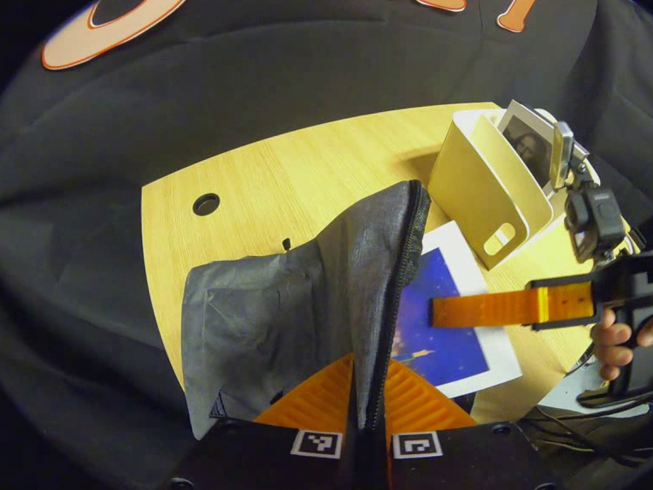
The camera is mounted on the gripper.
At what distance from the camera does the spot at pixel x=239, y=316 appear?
35.3 cm
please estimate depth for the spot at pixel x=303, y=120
59.0 cm
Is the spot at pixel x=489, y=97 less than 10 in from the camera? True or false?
False
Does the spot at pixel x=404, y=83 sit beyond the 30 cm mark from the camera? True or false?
True
